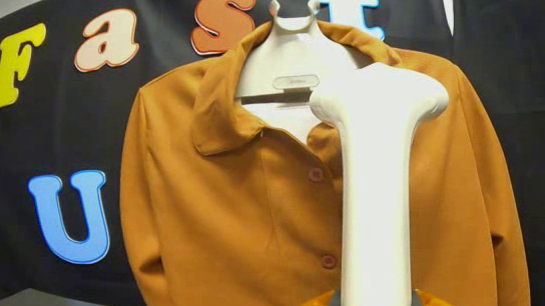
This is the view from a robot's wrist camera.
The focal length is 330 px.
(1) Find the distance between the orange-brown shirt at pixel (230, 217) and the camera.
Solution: Maybe 324 millimetres.
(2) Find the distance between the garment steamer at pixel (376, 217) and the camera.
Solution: Maybe 126 millimetres.
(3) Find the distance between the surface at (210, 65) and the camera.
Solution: Maybe 367 millimetres.
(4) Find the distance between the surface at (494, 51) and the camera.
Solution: Maybe 758 millimetres.
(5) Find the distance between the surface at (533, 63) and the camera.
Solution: Maybe 589 millimetres.
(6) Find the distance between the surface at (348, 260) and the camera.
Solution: Maybe 125 millimetres.
